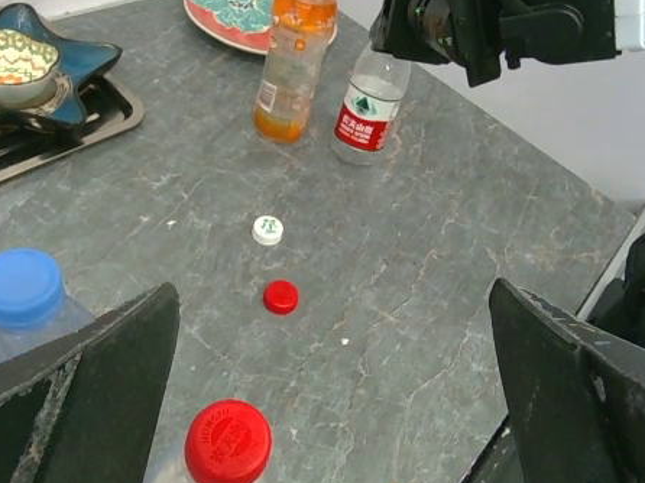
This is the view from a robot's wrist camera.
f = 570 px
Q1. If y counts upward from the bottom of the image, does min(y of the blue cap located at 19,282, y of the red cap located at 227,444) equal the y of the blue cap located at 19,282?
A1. No

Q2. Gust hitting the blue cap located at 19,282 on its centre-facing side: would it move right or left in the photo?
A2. Left

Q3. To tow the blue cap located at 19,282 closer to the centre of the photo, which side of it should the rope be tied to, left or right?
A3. Right

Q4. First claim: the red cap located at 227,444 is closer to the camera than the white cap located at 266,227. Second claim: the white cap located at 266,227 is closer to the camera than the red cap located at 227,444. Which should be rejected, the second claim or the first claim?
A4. The second claim

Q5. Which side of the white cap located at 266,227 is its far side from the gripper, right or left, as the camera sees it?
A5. Left

